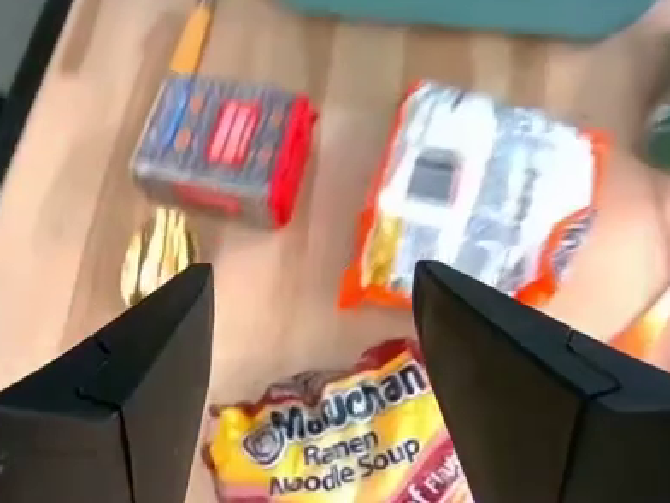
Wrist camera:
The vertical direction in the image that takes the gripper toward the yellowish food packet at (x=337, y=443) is down.
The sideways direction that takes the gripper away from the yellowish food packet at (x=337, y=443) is left.
